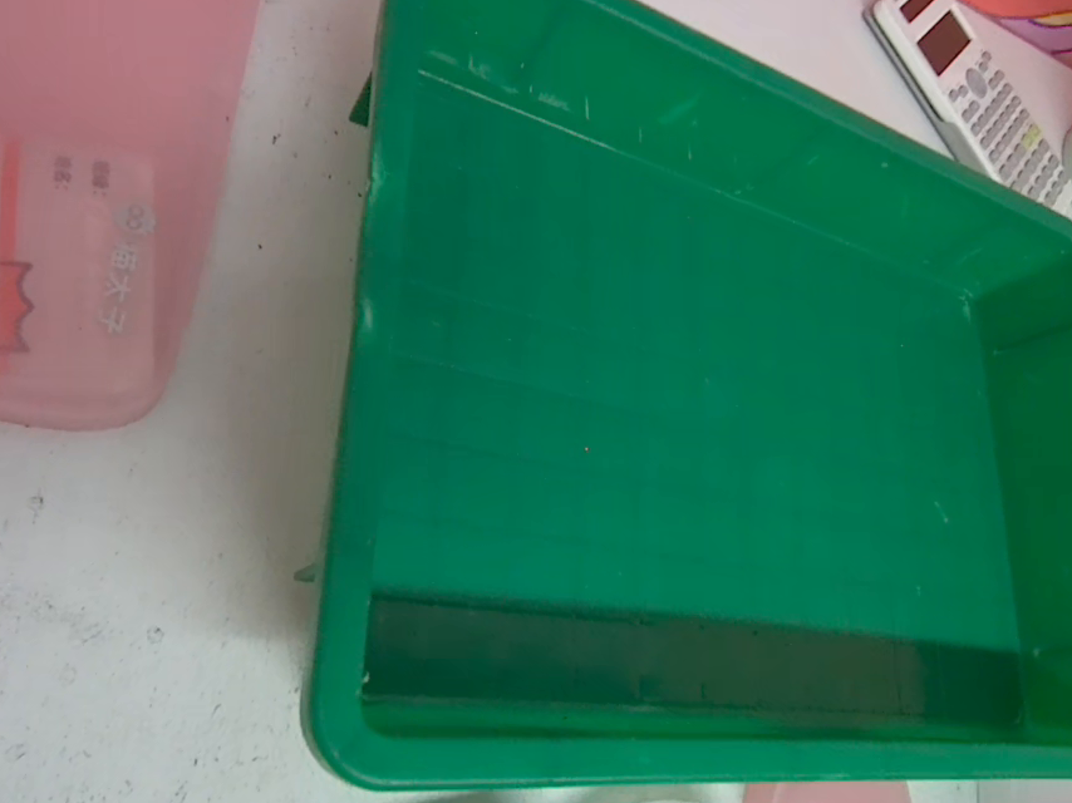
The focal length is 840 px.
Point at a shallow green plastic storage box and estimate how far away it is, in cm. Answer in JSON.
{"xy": [737, 498], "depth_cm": 34.4}
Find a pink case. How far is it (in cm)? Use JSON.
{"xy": [34, 267], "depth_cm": 22.4}
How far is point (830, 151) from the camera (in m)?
0.358
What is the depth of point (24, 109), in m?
0.235
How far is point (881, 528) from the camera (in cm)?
38.4
